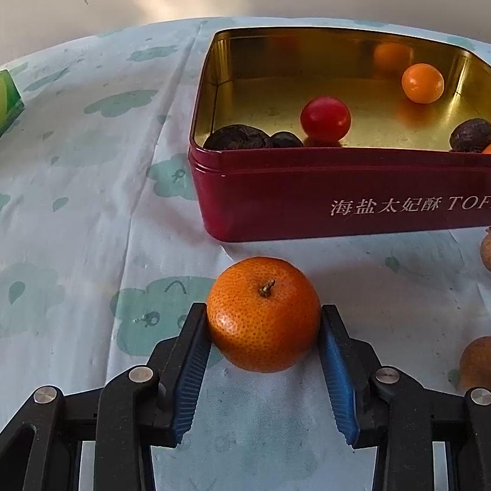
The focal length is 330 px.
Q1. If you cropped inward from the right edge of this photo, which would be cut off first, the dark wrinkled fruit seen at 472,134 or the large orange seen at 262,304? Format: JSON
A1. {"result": "the dark wrinkled fruit"}

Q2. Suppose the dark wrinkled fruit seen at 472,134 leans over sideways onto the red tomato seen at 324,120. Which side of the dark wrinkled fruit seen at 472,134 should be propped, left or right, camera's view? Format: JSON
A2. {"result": "left"}

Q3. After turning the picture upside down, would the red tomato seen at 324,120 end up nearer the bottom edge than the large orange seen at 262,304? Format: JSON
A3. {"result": "yes"}

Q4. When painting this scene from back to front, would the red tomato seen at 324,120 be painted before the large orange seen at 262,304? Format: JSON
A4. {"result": "yes"}

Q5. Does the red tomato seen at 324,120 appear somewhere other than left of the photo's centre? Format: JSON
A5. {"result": "yes"}

